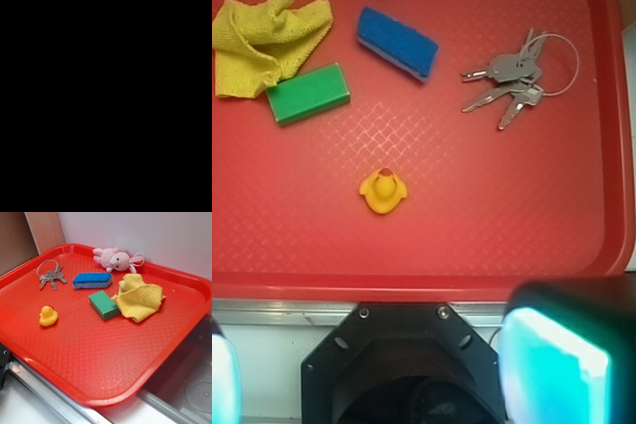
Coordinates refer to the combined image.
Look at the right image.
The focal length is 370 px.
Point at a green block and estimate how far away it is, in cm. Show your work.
Position in the image: (308, 93)
Endpoints: (271, 108), (345, 81)
Apparent size = sqrt((345 - 271)^2 + (108 - 81)^2) = 79 px
Actual size ≈ 5.9 cm
Depth = focal length * actual size / apparent size = 370 * 5.9 / 79 = 27.6 cm
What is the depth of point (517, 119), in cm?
29.5
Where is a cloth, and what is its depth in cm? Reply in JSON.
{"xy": [266, 40], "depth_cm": 26.3}
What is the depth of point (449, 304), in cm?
27.0
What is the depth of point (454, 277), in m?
0.282
